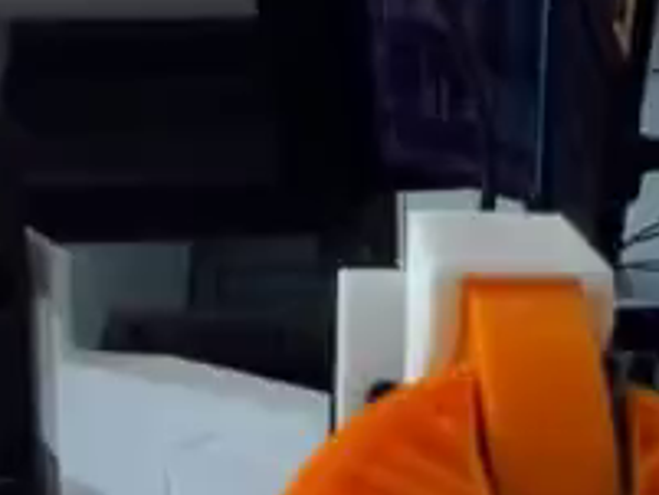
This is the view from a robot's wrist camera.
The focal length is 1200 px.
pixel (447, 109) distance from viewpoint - 1.24 m
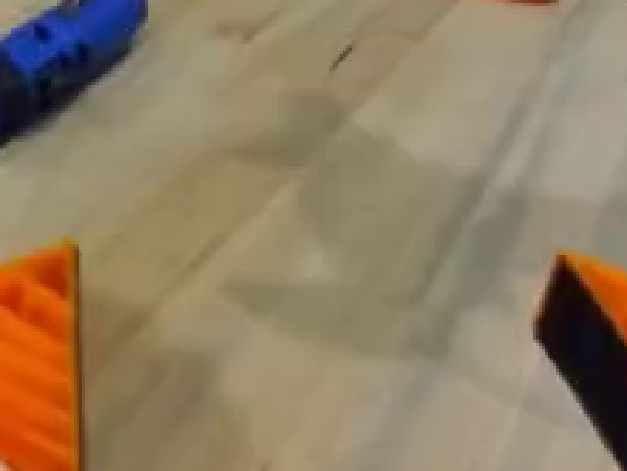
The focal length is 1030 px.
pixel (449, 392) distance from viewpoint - 0.45 m
